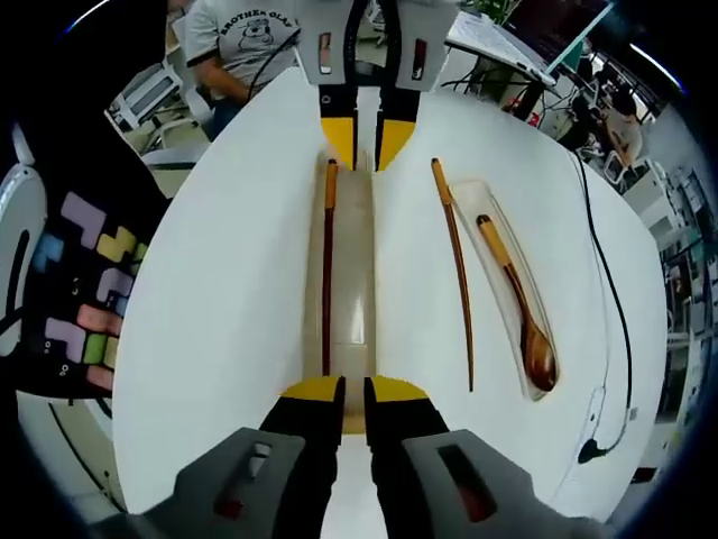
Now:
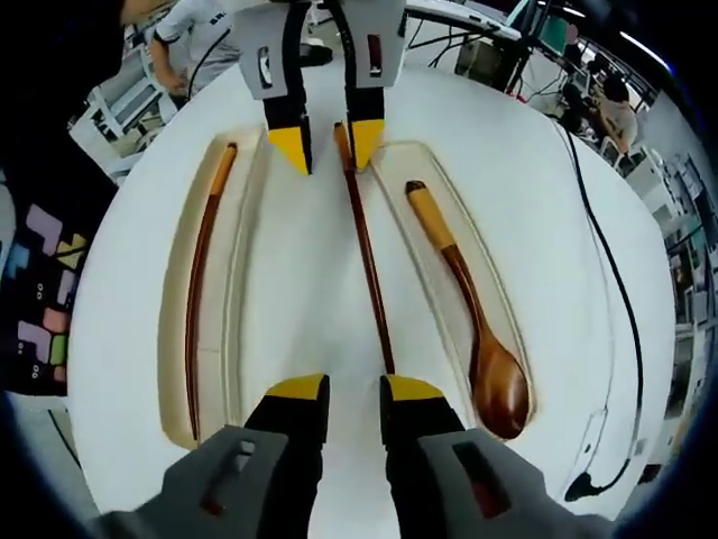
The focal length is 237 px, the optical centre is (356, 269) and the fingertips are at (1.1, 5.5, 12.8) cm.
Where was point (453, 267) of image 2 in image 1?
[511, 278]
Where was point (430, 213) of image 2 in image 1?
[494, 240]
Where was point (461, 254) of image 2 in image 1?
[515, 269]
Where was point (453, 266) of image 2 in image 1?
[511, 278]
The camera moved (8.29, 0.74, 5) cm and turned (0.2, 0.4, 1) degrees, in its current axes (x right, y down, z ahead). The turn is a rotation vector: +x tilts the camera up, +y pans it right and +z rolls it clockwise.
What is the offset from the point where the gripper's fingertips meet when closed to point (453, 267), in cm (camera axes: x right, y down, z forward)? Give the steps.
Match in image 1: (511, 278)
Lens distortion: too large to triangulate
Estimated depth ≈ 13.5 cm
Right of the camera ≈ 5.9 cm
Down from the camera ≈ -0.1 cm
Offset = (right, down, depth) - fingertips = (5.9, -0.1, 13.5) - (1.1, 5.5, 12.8) = (4.8, -5.6, 0.7) cm
Between the fingers? no
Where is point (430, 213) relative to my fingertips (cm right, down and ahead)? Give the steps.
Match in image 1: (494, 240)
Lens distortion: too large to triangulate
Estimated depth ≈ 14.6 cm
Right of the camera ≈ 4.8 cm
Down from the camera ≈ -3.6 cm
Offset = (right, down, depth) - fingertips = (4.8, -3.6, 14.6) - (1.1, 5.5, 12.8) = (3.7, -9.1, 1.8) cm
Between the fingers? no
